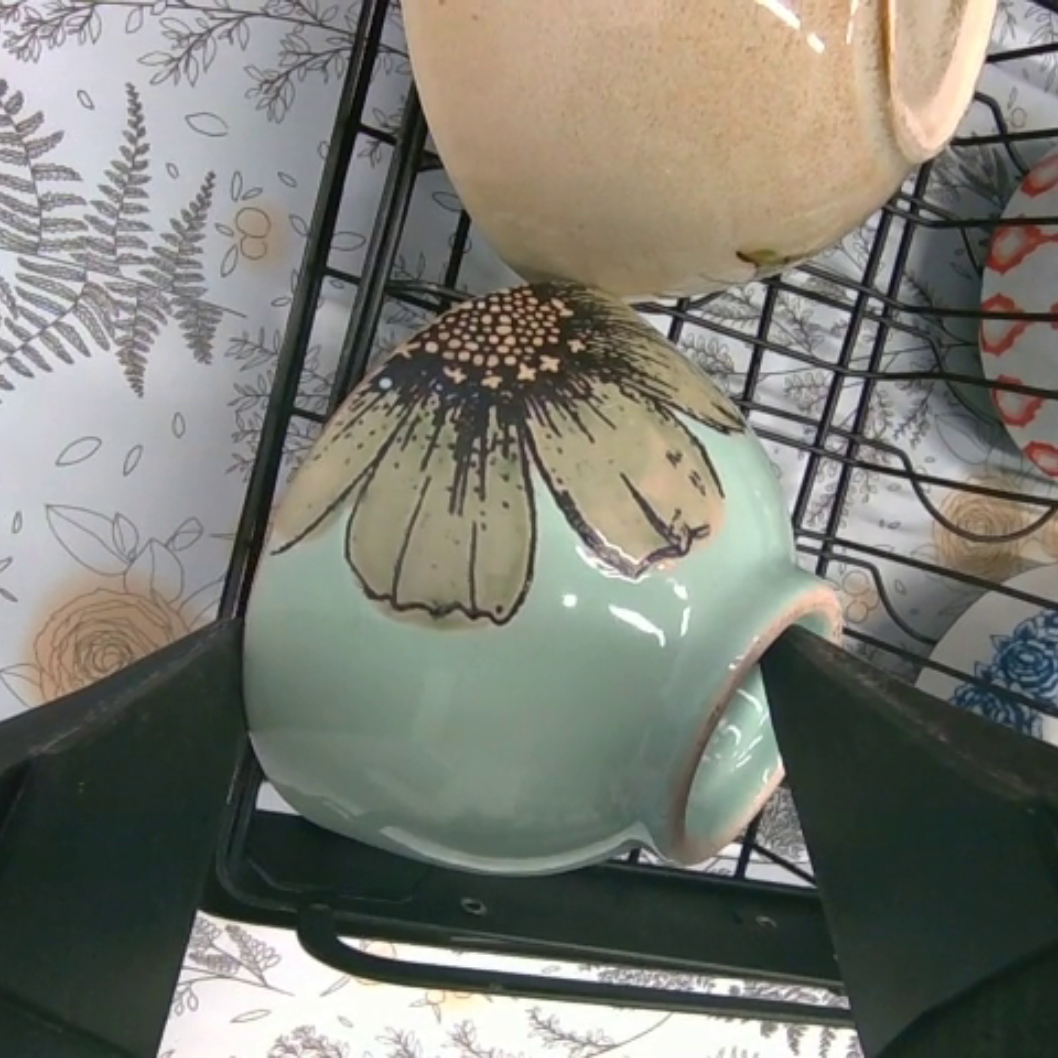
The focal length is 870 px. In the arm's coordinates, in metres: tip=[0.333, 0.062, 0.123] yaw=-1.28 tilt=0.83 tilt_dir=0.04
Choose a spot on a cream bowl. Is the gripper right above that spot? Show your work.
Cream bowl: pixel (666, 133)
Going straight down, the gripper lands at: (508, 641)
Offset right in the picture ≈ 0.018 m
Offset up in the picture ≈ 0.078 m
Picture right, in the arm's axes = (cos(yaw), sin(yaw)) = (cos(-1.28), sin(-1.28)) = (0.287, -0.958)
Picture up, in the arm's axes = (-sin(yaw), cos(yaw)) = (0.958, 0.287)
Move = offset right · picture right + offset up · picture up = 0.018 · (0.287, -0.958) + 0.078 · (0.958, 0.287) = (0.080, 0.005) m
Goal = tip + move = (0.333, 0.062) + (0.080, 0.005) = (0.413, 0.067) m
Distance to move = √(0.080² + 0.005²) = 0.080 m
Lined up (within 0.02 m)? 0.080 ≥ 0.02, so no
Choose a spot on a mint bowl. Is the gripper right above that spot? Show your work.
Mint bowl: pixel (490, 508)
Going straight down, the gripper lands at: (508, 641)
Offset right in the picture ≈ -0.010 m
Offset up in the picture ≈ 0.024 m
Picture right, in the arm's axes = (cos(yaw), sin(yaw)) = (cos(-1.28), sin(-1.28)) = (0.287, -0.958)
Picture up, in the arm's axes = (-sin(yaw), cos(yaw)) = (0.958, 0.287)
Move = offset right · picture right + offset up · picture up = -0.010 · (0.287, -0.958) + 0.024 · (0.958, 0.287) = (0.020, 0.016) m
Goal = tip + move = (0.333, 0.062) + (0.020, 0.016) = (0.353, 0.078) m
Distance to move = √(0.020² + 0.016²) = 0.026 m
Lined up (within 0.02 m)? 0.026 ≥ 0.02, so no
